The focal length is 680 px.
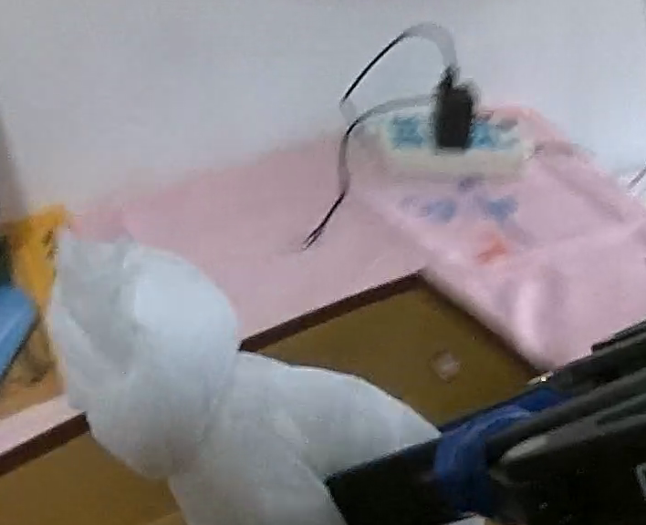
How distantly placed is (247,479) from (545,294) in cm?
49.1

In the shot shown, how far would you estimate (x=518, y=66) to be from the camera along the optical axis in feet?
2.802

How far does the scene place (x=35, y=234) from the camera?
628mm

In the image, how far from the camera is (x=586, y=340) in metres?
0.533

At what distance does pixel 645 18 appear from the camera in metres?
0.911

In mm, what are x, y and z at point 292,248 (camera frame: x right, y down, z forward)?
(-28, -13, 625)

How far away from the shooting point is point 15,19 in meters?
0.538

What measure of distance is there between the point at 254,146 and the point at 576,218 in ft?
1.161

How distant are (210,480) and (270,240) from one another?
502 mm

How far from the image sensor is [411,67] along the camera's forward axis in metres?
0.782

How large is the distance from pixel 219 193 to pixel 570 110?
55.7 centimetres

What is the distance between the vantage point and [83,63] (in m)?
0.595

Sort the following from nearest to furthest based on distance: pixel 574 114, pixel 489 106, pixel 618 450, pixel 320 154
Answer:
pixel 618 450 → pixel 320 154 → pixel 489 106 → pixel 574 114

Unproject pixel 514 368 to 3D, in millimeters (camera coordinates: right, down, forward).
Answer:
(109, 59, 374)

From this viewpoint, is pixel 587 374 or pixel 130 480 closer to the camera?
pixel 587 374

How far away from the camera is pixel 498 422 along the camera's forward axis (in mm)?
129

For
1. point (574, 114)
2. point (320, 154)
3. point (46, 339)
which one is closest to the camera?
point (46, 339)

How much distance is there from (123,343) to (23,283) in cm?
49.7

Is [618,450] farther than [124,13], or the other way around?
[124,13]

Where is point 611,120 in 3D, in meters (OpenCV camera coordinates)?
(0.454, -0.241, 1.007)

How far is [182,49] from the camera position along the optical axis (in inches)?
25.10

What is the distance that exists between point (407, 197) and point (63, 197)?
13.92 inches

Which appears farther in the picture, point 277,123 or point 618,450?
point 277,123
